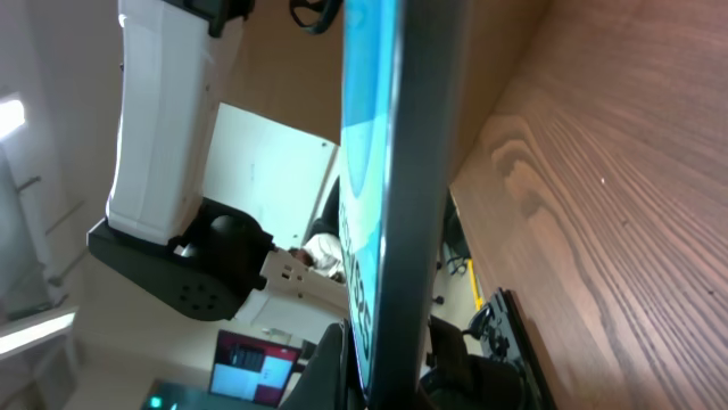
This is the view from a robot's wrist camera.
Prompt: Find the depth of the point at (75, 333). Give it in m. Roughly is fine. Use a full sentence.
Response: The range from the camera to the point at (75, 333) is 3.63 meters.

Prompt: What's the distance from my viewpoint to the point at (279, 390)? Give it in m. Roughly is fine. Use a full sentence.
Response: Along the camera's viewing axis, the point at (279, 390) is 1.66 meters out.

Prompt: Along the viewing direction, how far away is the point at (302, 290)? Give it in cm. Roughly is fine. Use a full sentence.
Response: From the lens, the point at (302, 290) is about 34 centimeters away.

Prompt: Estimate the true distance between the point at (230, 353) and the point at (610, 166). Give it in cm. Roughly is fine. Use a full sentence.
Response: The real-world distance between the point at (230, 353) and the point at (610, 166) is approximately 159 centimeters.

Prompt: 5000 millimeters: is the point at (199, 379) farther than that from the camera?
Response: no

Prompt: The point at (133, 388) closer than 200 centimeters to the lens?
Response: no

